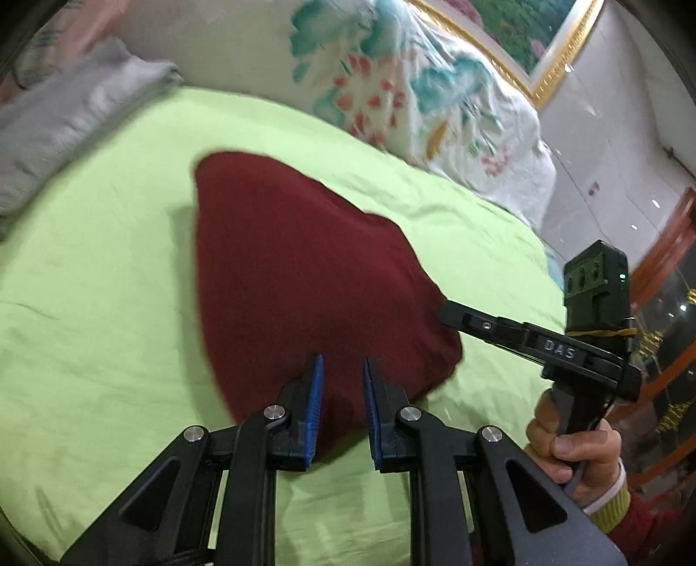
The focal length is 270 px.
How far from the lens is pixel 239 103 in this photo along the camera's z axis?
40.1 centimetres

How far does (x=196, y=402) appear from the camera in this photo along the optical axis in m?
0.149

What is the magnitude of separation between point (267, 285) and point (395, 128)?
576mm

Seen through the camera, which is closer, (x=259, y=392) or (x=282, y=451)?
(x=282, y=451)

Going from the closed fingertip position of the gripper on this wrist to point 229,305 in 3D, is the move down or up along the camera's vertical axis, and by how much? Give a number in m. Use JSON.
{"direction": "up", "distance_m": 0.027}

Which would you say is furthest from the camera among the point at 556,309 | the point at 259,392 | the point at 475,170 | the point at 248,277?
the point at 475,170

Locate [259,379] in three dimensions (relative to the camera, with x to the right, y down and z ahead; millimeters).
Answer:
(-45, 47, 135)

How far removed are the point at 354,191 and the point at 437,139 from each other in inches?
14.26

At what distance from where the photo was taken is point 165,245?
0.678 feet

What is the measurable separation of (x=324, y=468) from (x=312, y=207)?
20.4 cm

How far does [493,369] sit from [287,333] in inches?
11.69

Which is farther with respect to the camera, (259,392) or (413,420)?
(259,392)

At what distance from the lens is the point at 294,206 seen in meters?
0.201

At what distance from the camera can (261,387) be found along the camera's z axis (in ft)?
0.442

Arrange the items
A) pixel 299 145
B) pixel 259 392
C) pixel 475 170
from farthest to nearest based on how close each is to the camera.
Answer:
pixel 475 170 → pixel 299 145 → pixel 259 392

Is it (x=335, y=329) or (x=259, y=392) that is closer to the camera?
(x=259, y=392)

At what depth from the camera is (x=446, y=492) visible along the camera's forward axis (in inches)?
1.78

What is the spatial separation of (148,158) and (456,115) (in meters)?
0.700

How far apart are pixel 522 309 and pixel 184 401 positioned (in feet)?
1.847

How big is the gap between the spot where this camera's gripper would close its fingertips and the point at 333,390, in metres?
0.025

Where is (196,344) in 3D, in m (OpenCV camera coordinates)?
(-0.107, 0.038, 0.173)

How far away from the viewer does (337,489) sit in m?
0.154

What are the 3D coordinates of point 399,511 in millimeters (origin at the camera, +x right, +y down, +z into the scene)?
(46, 177, 160)

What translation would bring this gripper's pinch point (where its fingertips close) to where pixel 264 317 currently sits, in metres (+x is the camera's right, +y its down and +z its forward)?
(-0.043, -0.021, 0.015)

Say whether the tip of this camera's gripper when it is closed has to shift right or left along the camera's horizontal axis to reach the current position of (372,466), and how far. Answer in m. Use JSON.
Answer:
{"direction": "right", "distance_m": 0.023}

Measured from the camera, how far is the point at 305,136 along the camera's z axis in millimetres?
446

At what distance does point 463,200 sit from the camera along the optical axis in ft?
2.091
